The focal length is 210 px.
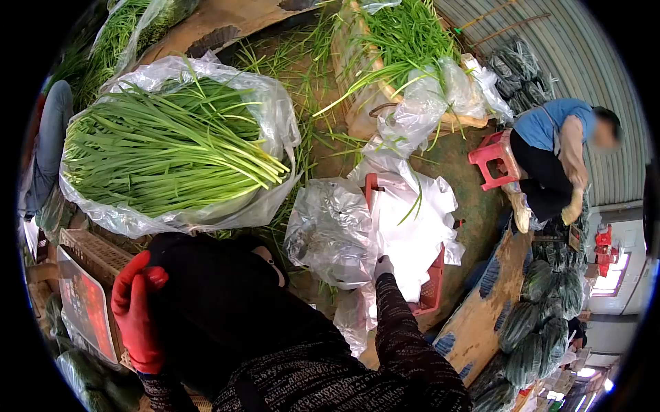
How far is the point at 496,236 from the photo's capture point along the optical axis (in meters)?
1.021

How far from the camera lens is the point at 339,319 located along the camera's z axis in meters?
0.604

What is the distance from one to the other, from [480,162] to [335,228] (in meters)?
0.860

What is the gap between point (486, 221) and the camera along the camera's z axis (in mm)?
989

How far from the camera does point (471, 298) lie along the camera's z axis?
75.0 cm

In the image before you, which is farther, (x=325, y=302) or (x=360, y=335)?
(x=325, y=302)

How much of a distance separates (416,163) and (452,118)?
1.204 feet

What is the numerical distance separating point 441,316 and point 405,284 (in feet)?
1.227

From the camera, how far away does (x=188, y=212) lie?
0.266 metres

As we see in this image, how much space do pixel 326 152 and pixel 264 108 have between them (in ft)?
1.326

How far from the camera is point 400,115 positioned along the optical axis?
41.1 cm

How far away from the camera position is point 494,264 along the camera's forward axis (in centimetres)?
82.4

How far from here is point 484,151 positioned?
2.823 ft

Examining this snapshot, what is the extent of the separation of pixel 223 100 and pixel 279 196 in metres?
0.227

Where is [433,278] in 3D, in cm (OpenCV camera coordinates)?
(36.7, 25.8, 71.2)

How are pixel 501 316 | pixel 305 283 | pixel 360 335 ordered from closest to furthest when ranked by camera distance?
1. pixel 360 335
2. pixel 305 283
3. pixel 501 316

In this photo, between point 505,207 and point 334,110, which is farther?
point 505,207

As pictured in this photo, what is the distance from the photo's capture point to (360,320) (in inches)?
22.41

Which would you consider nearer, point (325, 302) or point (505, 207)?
point (325, 302)

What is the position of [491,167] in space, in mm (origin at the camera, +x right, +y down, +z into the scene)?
(958, -270, 1030)

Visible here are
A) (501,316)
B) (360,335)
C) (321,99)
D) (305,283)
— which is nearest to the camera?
(360,335)

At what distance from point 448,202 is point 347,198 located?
1.211ft

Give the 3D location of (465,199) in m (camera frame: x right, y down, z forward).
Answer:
(0.654, -0.056, 0.931)
